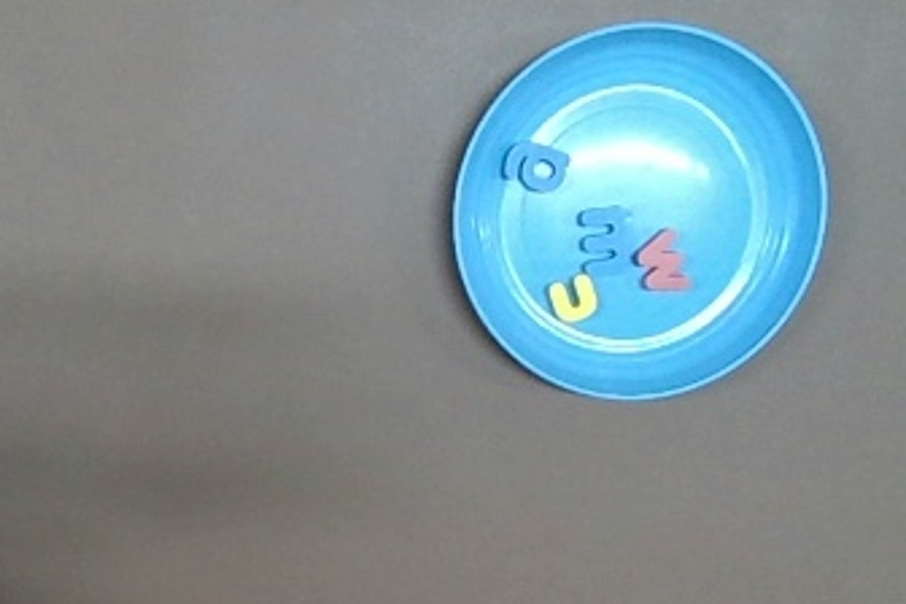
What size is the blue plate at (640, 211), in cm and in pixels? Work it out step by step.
Real size ≈ 19.5 cm
Opposite edges: (640, 25), (640, 397)
Apparent size = 397 - 25 = 372 px
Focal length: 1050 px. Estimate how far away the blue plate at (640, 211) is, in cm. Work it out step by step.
Distance = focal length * real size / apparent size = 1050 * 19.5 / 372 = 55.0 cm
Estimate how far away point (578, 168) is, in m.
0.562
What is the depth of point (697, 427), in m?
0.597
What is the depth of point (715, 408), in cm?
59.4
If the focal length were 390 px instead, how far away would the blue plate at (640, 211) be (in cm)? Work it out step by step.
Distance = focal length * real size / apparent size = 390 * 19.5 / 372 = 20.4 cm
